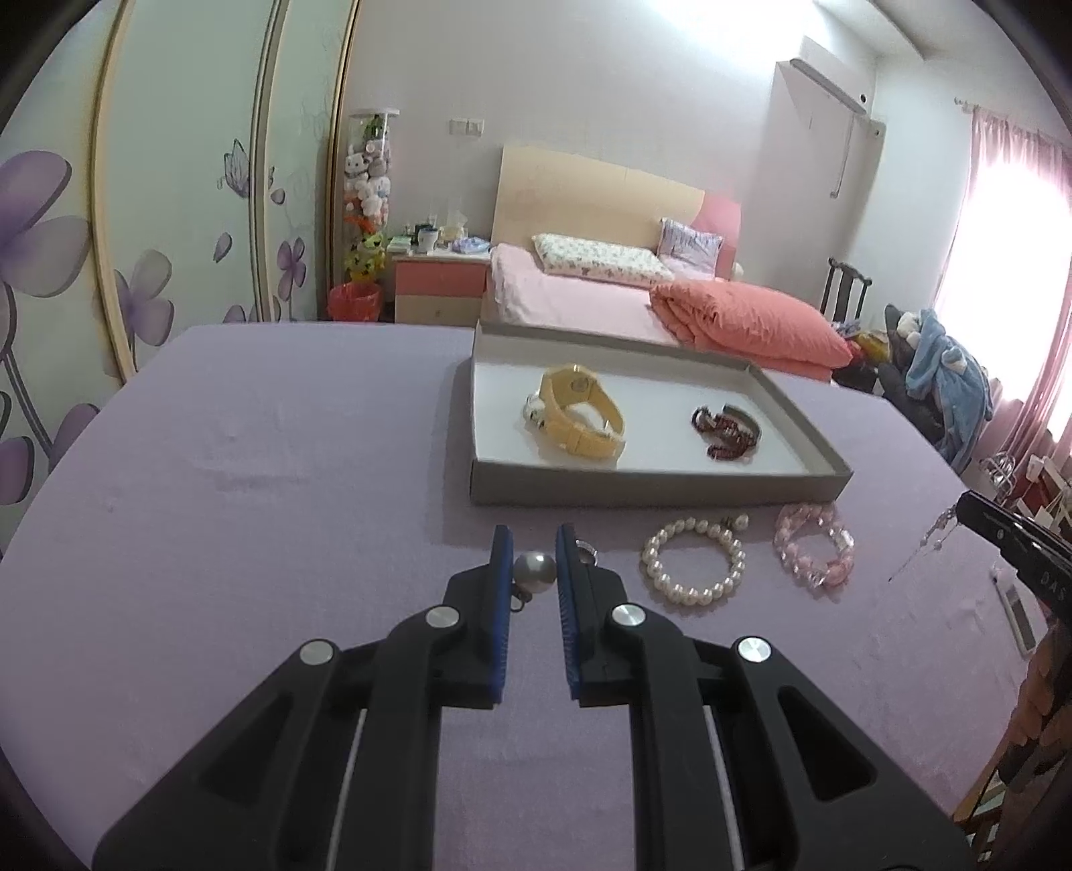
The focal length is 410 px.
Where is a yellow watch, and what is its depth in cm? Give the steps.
Location: (571, 385)
Edge pixels: (540, 384), (624, 443)
Size in pixels = sqrt((624 - 540)**2 + (443 - 384)**2) = 103 px
True size ~ 8.0 cm
Distance = focal length * true size / size in pixels = 410 * 8.0 / 103 = 31.8 cm
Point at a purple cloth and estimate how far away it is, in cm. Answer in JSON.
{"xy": [269, 491], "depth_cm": 22.4}
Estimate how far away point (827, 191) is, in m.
2.017
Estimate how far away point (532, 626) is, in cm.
19.1
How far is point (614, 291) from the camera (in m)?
1.713
